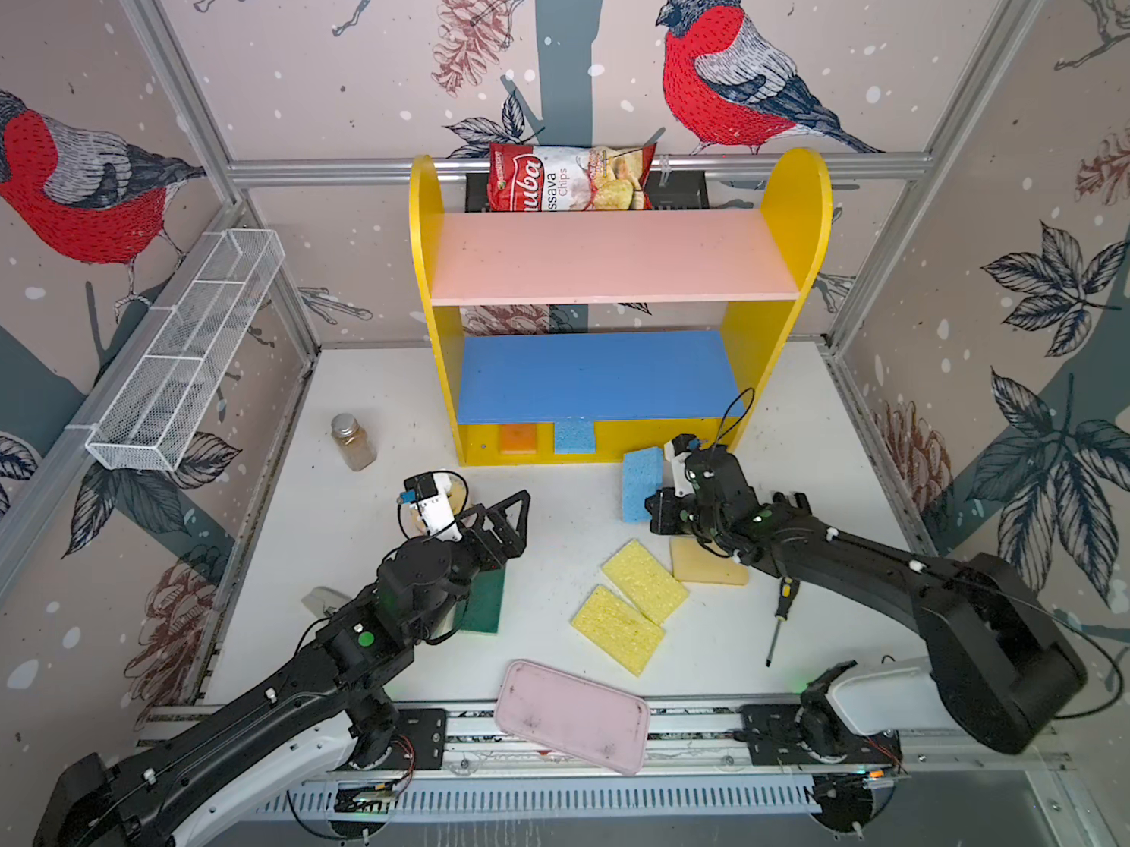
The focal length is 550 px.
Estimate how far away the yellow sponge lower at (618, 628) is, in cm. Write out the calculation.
Opposite edges: (582, 601), (654, 656)
Actual size ≈ 12.9 cm
Apparent size = √((654 − 582)² + (656 − 601)²) = 91 px
Depth = focal length × actual size ÷ apparent size = 550 × 12.9 ÷ 91 = 78.0 cm
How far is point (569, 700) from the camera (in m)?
0.759
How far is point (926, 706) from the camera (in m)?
0.512
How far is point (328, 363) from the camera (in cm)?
124.3
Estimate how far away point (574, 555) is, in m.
0.922
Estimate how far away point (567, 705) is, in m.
0.752
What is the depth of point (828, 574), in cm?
56.7
